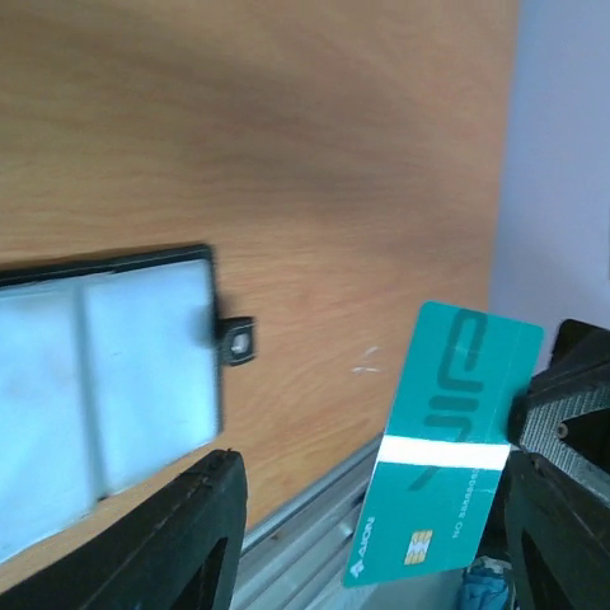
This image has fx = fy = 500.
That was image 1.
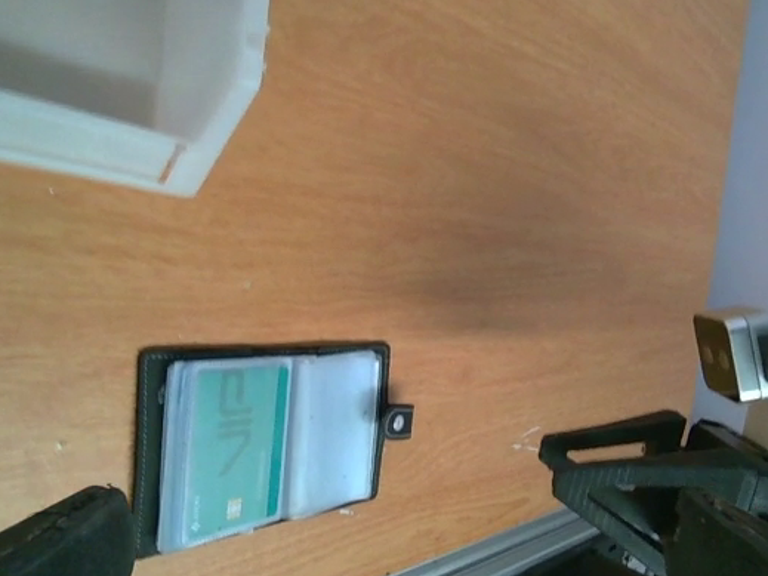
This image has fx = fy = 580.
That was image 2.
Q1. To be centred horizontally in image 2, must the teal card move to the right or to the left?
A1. right

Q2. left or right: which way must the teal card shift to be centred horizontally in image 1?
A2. left

